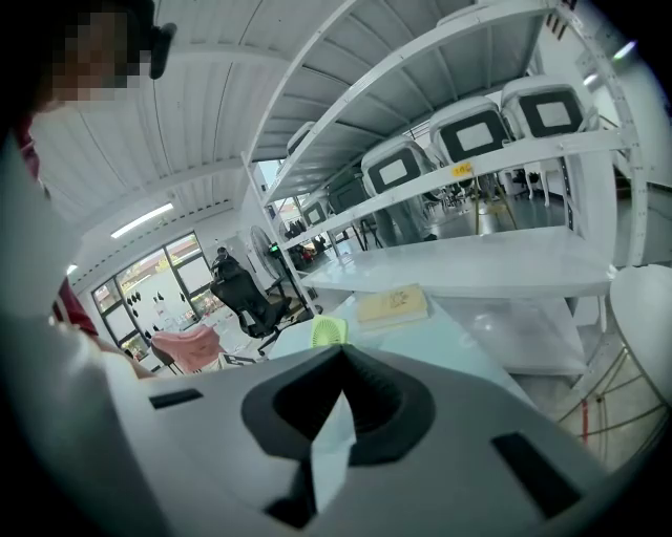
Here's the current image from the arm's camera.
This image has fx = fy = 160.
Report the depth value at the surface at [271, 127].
About 0.878 meters.
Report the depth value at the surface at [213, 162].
About 1.942 meters.
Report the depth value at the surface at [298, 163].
About 0.851 meters.
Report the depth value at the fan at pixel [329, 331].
About 0.378 meters.
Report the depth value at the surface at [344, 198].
About 0.926 meters.
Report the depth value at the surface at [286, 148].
About 1.241 meters.
